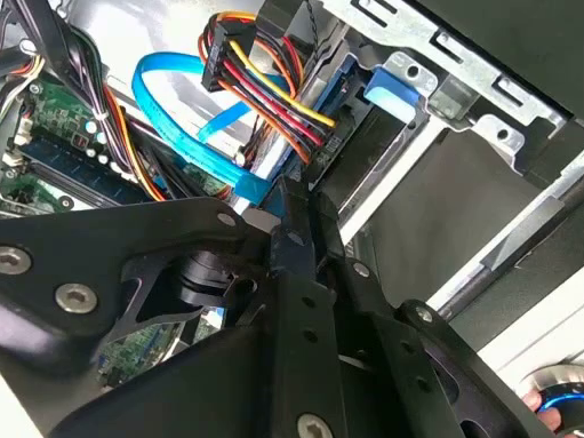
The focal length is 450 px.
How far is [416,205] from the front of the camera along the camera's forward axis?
0.910 ft

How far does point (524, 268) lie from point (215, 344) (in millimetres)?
117

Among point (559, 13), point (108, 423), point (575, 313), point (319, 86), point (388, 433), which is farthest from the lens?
point (575, 313)

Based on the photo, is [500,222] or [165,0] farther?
[165,0]

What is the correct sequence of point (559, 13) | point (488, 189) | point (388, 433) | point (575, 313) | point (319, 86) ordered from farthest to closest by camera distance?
point (575, 313) → point (488, 189) → point (319, 86) → point (559, 13) → point (388, 433)

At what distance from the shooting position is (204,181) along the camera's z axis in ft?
0.923

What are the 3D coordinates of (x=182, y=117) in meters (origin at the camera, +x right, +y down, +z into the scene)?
(-0.076, -0.071, 0.313)

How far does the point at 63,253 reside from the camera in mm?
77

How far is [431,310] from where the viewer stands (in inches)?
4.87

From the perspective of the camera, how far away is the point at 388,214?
31.3cm

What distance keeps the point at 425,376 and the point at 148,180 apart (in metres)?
0.220

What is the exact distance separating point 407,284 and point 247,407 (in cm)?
18.4

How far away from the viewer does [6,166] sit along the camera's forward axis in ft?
1.073

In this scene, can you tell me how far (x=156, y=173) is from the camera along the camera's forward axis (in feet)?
0.884

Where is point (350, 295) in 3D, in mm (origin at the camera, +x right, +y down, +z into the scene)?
(15, 20, 117)

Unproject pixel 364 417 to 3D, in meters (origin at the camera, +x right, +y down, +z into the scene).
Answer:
(0.013, 0.036, 0.081)

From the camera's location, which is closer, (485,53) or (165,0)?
(485,53)

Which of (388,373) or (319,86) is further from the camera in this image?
(319,86)

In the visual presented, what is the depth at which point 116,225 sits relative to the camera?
0.299 feet

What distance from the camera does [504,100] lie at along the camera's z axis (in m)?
0.133

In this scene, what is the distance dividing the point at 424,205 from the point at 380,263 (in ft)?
0.151

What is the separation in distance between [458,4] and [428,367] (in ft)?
0.290

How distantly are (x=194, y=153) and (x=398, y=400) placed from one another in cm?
10.9
